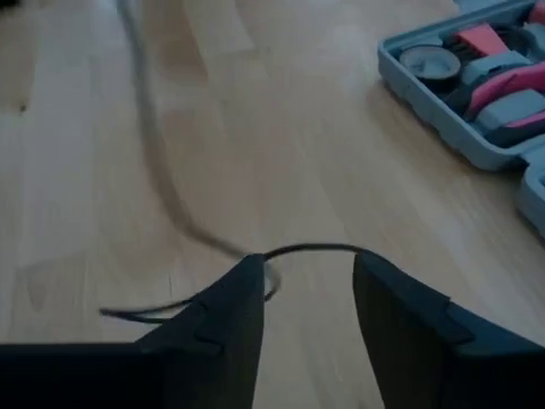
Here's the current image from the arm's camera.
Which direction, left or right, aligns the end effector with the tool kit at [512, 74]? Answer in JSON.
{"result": "right"}

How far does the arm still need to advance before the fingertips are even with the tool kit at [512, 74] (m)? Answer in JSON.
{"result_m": 0.15}

